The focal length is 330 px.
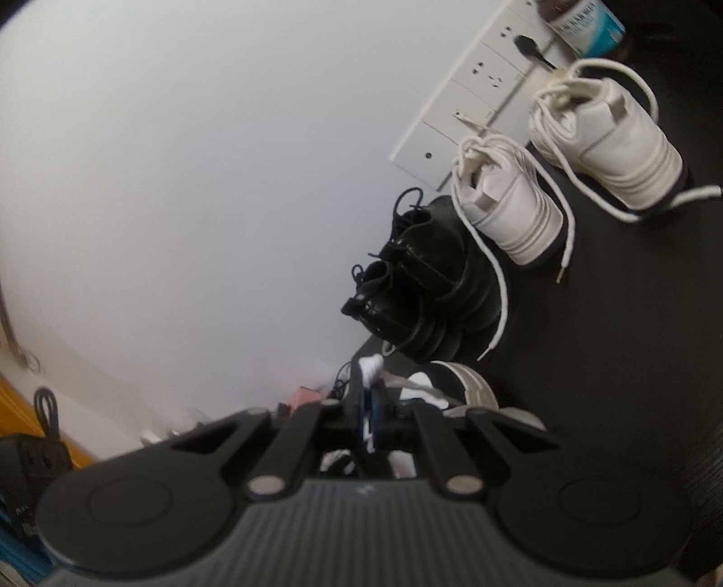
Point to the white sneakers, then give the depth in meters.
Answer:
(510,203), 0.285 meters

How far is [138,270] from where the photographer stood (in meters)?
0.641

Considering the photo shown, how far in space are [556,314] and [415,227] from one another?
167 mm

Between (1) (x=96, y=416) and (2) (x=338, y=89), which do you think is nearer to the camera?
(2) (x=338, y=89)

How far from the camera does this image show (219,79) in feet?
1.356

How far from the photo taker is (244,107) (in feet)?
1.460

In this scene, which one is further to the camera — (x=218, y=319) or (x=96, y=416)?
(x=96, y=416)

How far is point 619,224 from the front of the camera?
0.746ft

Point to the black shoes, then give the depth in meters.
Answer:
(420, 289), 0.365 meters

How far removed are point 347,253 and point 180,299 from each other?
0.404 m

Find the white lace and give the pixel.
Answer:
(369, 366)

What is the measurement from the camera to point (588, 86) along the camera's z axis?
193 mm

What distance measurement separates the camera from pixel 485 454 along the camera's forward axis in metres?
0.068

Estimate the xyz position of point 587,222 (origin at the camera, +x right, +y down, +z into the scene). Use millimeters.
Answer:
(216, -82, 265)

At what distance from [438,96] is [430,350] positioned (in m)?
0.371

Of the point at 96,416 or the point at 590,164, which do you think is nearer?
the point at 590,164

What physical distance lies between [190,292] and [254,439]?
27.38 inches

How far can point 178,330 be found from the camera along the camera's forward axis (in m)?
0.736

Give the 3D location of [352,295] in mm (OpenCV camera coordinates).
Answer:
(-22, -23, 643)

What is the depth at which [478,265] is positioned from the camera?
34.7cm
